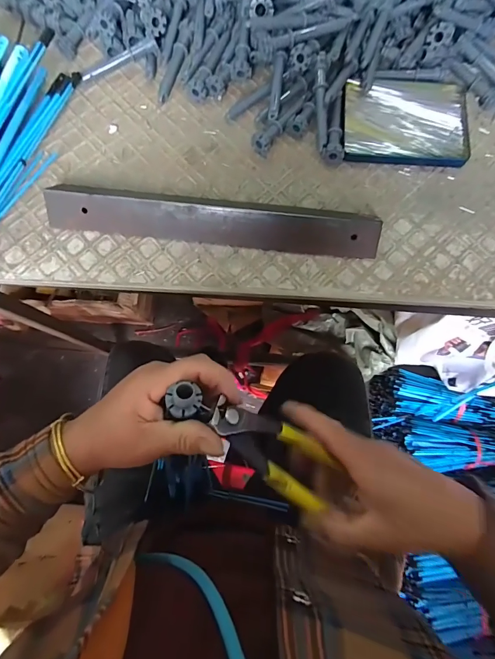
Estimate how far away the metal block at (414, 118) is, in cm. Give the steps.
Edges: (342, 121), (468, 127)
Physical size ≈ 13.2 cm
Apparent size = √((468 − 342)² + (127 − 121)²) = 126 px
Focal length ≈ 350 px
Depth = focal length × physical size ÷ apparent size = 350 × 13.2 ÷ 126 = 36.7 cm
